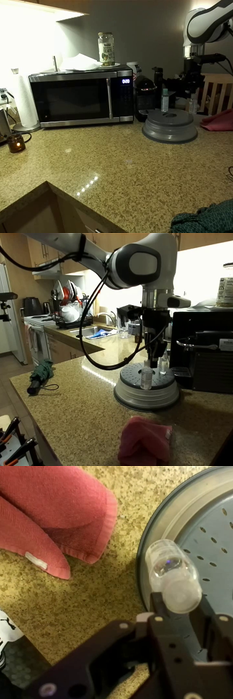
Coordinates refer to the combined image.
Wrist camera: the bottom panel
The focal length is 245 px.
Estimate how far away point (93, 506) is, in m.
0.277
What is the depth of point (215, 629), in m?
0.126
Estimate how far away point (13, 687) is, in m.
0.593
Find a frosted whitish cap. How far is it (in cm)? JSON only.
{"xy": [183, 596], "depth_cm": 15.2}
